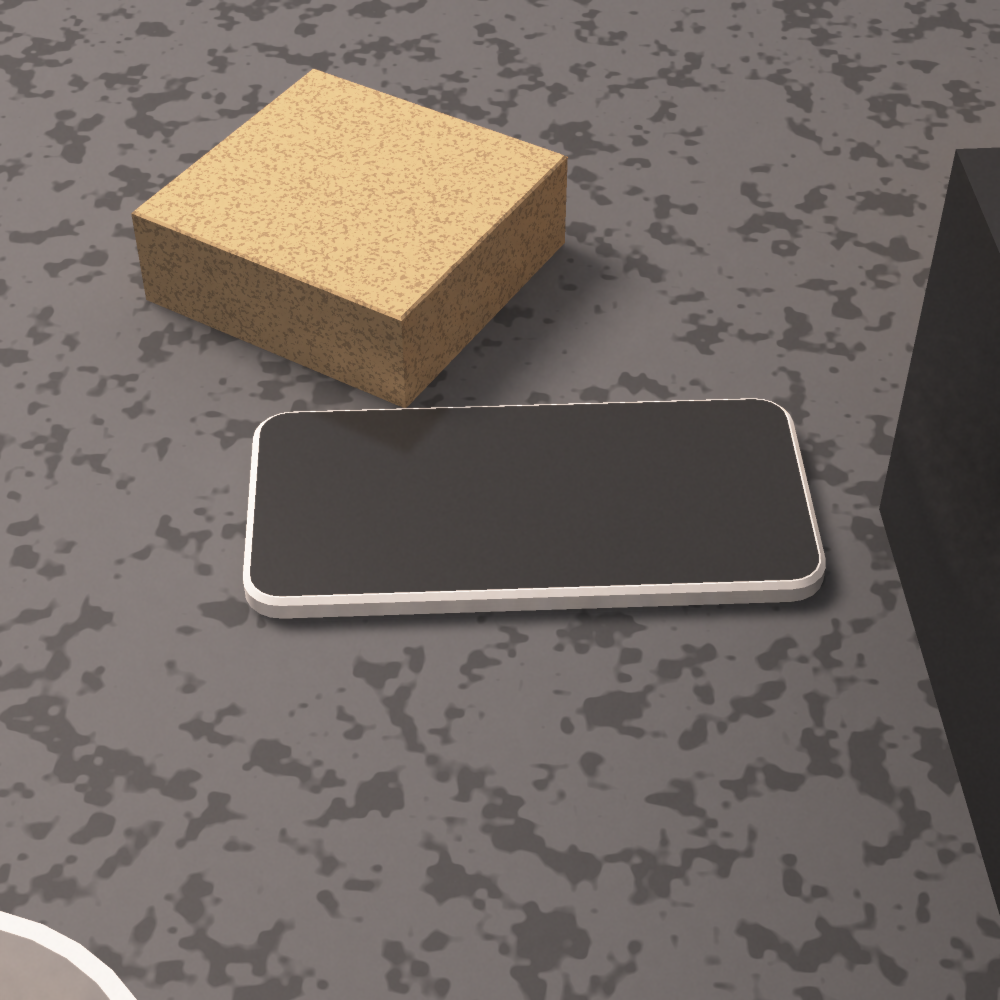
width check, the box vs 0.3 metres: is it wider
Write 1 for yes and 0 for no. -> 0
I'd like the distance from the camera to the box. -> Approximately 0.542 metres
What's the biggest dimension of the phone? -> Approximately 0.155 metres
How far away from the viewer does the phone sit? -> Approximately 0.498 metres
